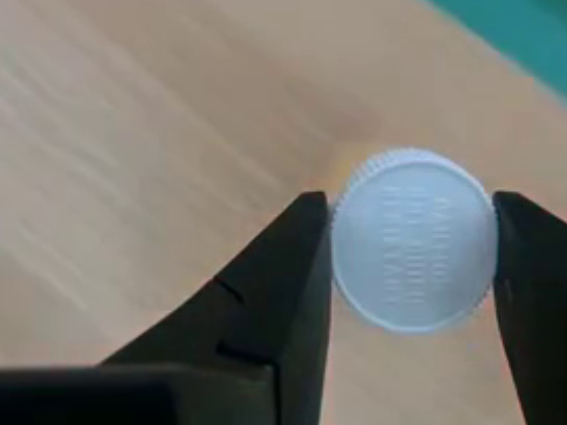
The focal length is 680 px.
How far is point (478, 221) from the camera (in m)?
0.101
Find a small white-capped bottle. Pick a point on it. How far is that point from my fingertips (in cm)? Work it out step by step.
Where the fingertips would meet: at (429, 229), depth ≈ 10.9 cm
Small white-capped bottle: at (411, 240), depth ≈ 10.0 cm
Ahead = object depth - fingertip depth = 10.0 - 10.9 = -0.9 cm
Right of the fingertips ≈ -0.3 cm
Down from the fingertips ≈ 0.0 cm
Total distance = sqrt(ahead^2 + right^2 + down^2) = sqrt((-0.9)^2 + (-0.3)^2 + 0.0^2) = 0.9 cm
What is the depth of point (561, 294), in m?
0.077
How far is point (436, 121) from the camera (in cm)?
17.3
